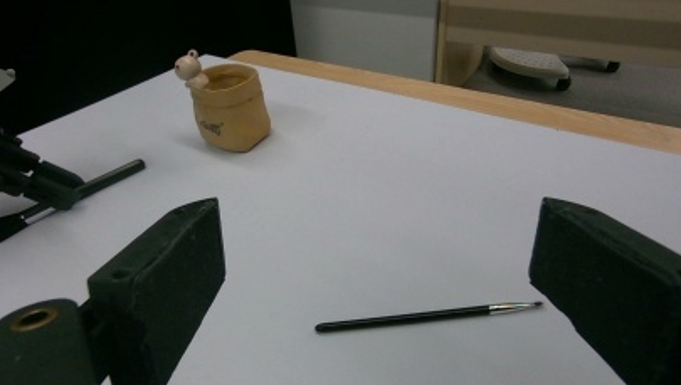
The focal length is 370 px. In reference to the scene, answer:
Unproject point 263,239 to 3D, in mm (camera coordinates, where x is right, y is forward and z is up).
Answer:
(-65, 308, -40)

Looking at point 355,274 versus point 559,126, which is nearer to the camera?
point 355,274

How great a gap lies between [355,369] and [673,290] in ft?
0.617

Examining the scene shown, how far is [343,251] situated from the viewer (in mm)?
290

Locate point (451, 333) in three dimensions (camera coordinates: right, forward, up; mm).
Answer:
(70, 230, -89)

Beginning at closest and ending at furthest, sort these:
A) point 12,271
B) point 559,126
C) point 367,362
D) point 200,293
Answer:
point 200,293, point 367,362, point 12,271, point 559,126

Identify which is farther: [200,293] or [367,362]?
[367,362]

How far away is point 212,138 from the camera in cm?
40.7

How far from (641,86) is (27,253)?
222.2 centimetres

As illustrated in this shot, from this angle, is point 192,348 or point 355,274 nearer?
point 192,348

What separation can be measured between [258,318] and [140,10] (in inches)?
47.63

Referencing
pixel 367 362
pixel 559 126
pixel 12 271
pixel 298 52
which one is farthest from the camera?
pixel 298 52

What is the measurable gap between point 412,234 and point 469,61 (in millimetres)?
1764

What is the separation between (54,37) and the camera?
96.9 centimetres

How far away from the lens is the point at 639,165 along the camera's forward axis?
33.5cm

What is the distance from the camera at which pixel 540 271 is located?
9.5 centimetres

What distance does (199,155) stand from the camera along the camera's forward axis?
420mm

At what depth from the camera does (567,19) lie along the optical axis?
3.945ft

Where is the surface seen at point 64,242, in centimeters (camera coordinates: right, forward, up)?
(-24.7, 32.7, -4.5)

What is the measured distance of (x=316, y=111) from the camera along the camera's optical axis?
1.559 ft

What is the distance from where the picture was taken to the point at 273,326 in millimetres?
245

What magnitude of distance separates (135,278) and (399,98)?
1.500 feet
